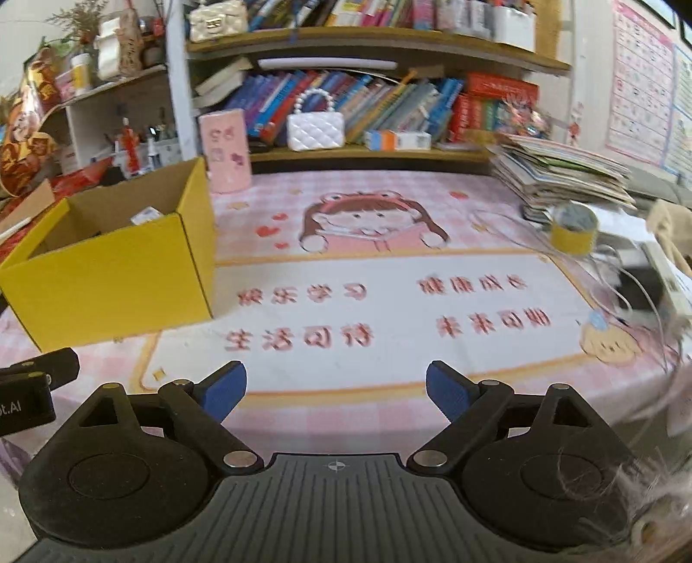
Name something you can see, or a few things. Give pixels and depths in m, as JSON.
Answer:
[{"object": "tabletop", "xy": [389, 277], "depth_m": 0.360}]

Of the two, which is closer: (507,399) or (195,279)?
(507,399)

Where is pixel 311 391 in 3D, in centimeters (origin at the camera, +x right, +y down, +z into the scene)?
(-1.8, 8.1, 24.3)

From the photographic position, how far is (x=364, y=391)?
0.795 ft

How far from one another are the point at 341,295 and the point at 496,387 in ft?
0.84

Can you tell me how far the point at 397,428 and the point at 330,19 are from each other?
77.0 centimetres

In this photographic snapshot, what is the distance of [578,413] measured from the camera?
6.4 cm

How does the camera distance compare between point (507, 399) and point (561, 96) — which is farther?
point (561, 96)

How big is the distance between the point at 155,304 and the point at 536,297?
409 mm

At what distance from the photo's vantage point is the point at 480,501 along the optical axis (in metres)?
0.04

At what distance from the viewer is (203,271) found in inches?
11.88

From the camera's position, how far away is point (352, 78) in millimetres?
629

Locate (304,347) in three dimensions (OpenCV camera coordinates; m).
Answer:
(-0.027, 0.052, 0.280)

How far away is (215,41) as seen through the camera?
500 mm

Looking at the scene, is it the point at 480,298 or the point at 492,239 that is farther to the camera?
the point at 492,239

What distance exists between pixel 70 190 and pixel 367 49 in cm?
82.2

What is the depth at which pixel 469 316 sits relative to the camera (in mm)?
304

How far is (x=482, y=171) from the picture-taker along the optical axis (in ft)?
2.32
